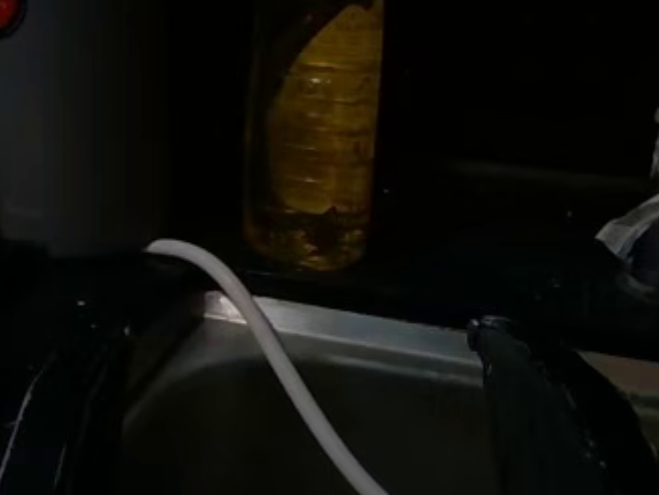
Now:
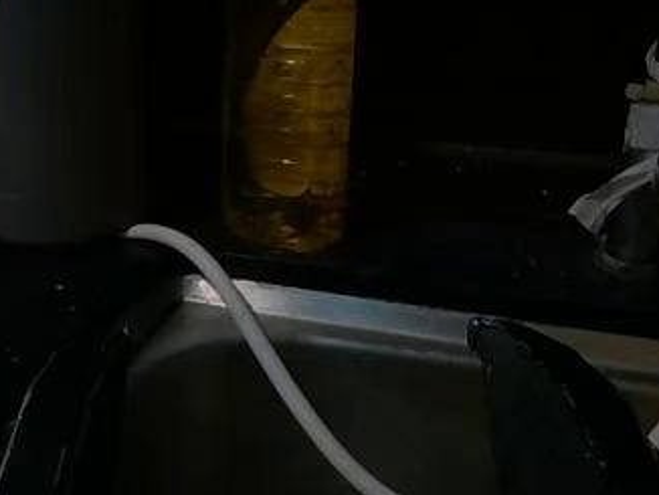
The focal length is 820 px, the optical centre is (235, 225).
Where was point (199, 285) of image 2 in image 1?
[219, 302]
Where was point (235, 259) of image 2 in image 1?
[256, 276]
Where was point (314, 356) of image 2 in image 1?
[335, 375]
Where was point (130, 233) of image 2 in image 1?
[150, 248]
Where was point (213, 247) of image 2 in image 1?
[234, 264]
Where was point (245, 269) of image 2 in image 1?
[266, 287]
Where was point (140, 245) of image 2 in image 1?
[161, 260]
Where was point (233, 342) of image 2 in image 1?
[254, 359]
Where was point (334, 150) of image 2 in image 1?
[359, 168]
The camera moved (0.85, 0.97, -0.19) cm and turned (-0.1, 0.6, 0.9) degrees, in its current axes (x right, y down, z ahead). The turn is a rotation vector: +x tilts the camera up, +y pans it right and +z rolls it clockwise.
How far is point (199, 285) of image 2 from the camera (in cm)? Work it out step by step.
In image 1: (219, 302)
Lens distortion: small
Without the rotation = (219, 302) rotated by (0.1, -0.6, -0.9) degrees = (212, 301)
Disparity in y = 301 - 285 = 16 px
Pixels from centre = 301 - 225 = 76 px
Depth = (focal length · move down - pixels from centre · move ahead) / disparity = (820 · 0.97 - 76 · (-0.19)) / 16 = (795.4 - (-14.44)) / 16 = 809.84 / 16 = 50.6 cm
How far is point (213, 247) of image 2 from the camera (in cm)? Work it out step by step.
In image 1: (234, 264)
Lens distortion: small
Without the rotation = (234, 264) rotated by (0.1, -0.6, -0.9) degrees = (226, 263)
Disparity in y = 263 - 247 = 16 px
Pixels from centre = 263 - 225 = 38 px
Depth = (focal length · move down - pixels from centre · move ahead) / disparity = (820 · 0.97 - 38 · (-0.19)) / 16 = (795.4 - (-7.22)) / 16 = 802.62 / 16 = 50.2 cm
